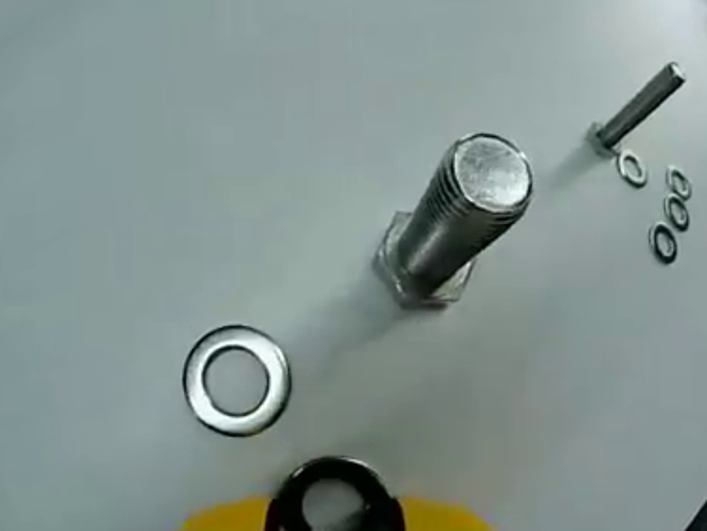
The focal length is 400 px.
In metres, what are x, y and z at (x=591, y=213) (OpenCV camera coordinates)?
(0.100, -0.025, 0.146)

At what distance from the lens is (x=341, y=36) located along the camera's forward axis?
0.533ft

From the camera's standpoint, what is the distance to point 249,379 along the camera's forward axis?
123 mm

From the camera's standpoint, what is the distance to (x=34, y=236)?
132 mm

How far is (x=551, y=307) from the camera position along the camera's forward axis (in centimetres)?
13.5

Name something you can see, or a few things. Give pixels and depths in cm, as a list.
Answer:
- dark washer (331,505): 11.3 cm
- threaded stud (461,217): 7.7 cm
- silver washer (237,381): 12.2 cm

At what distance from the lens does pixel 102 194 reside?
0.451 feet

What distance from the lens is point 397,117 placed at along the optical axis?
15.1cm

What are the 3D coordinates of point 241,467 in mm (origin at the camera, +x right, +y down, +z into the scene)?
(-37, 66, 115)

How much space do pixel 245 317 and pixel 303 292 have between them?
0.069 feet

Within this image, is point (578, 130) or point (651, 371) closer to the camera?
point (651, 371)

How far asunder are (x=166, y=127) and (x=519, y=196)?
13.9 cm

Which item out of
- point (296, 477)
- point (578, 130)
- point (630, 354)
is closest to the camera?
point (296, 477)

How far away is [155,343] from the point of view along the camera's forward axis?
0.124 metres

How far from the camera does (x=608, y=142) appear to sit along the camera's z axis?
0.150 meters

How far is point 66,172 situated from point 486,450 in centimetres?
20.3

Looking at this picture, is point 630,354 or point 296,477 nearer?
point 296,477

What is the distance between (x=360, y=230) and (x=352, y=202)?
11 millimetres
